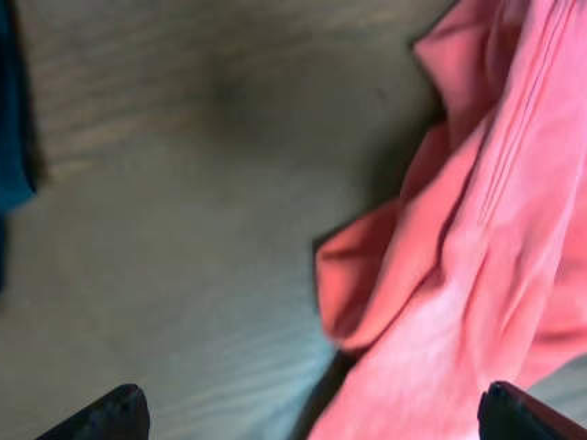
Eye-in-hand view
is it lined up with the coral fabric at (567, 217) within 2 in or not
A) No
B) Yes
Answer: A)
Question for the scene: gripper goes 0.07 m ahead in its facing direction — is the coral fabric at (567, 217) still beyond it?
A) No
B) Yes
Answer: B)
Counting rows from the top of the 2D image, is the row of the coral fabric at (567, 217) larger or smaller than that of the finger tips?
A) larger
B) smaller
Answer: B)
